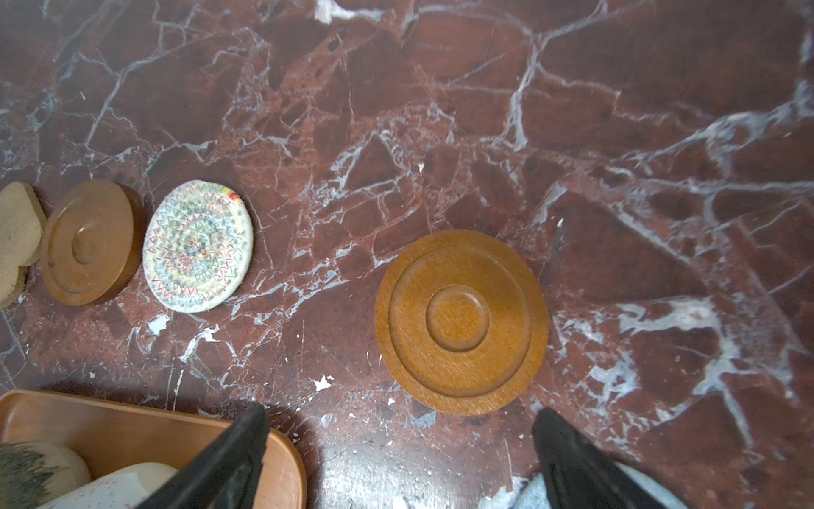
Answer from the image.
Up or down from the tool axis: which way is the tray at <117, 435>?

Down.

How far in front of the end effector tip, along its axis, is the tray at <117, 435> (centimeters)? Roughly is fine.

Approximately 9 cm.

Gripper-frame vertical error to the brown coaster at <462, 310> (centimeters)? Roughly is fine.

Down by 3 cm.

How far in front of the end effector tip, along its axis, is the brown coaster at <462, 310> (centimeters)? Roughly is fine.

Approximately 9 cm.

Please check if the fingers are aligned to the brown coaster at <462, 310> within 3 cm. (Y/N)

N

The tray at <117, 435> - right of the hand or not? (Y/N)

N

